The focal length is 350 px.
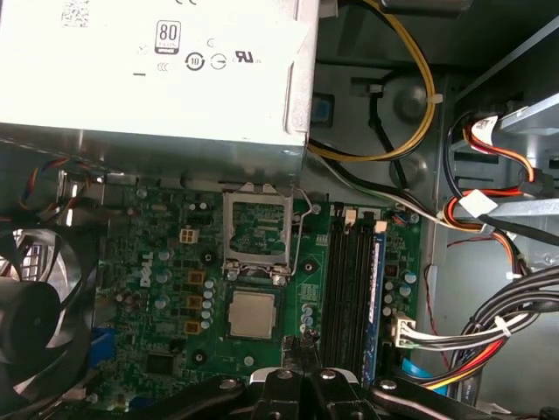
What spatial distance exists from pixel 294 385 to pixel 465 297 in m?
0.224

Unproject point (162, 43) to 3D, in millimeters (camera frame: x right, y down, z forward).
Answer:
(-41, -59, 122)

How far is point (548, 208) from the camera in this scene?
0.147m

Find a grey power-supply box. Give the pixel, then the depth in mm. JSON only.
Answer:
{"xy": [157, 71], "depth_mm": 122}

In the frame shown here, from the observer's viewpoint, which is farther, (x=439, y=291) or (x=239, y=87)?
(x=439, y=291)

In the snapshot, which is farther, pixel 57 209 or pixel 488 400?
pixel 488 400

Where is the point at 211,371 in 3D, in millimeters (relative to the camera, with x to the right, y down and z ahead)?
(-51, 121, 256)

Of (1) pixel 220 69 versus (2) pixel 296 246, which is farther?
(2) pixel 296 246

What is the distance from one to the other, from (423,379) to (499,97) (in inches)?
6.88

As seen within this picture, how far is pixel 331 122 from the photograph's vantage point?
0.271m

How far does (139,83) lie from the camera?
12.2cm

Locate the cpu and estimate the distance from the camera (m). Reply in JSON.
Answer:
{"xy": [254, 313], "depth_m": 0.250}

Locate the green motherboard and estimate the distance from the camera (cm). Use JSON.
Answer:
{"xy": [166, 290], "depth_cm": 26.0}

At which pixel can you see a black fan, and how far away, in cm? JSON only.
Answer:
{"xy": [34, 325], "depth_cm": 16.3}

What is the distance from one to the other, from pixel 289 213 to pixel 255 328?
0.289ft

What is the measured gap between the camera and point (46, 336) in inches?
6.79

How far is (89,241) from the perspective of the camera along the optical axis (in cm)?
20.3

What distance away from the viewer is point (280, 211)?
0.260 m

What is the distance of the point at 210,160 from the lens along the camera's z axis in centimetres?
17.2

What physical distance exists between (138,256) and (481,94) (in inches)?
10.41

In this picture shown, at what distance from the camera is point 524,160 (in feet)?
0.596
